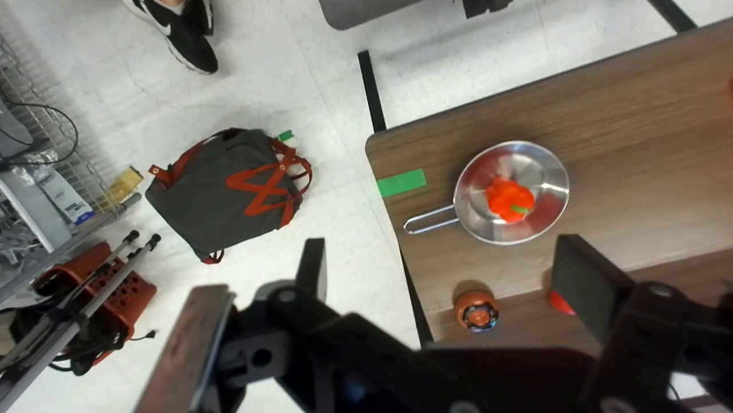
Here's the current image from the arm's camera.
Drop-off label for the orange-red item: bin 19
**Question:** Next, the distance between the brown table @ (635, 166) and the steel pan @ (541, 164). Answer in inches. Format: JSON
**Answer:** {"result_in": 4.5}

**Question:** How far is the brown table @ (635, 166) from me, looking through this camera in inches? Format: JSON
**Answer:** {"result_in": 20.4}

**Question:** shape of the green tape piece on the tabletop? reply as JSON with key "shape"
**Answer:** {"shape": "rectangle"}

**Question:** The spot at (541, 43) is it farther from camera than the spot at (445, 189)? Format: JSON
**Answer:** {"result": true}

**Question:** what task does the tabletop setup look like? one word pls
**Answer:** Cooking

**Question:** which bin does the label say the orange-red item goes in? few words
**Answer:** Bin 19

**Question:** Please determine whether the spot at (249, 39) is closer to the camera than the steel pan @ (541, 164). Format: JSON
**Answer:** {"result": false}

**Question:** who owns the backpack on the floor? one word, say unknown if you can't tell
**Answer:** Unknown

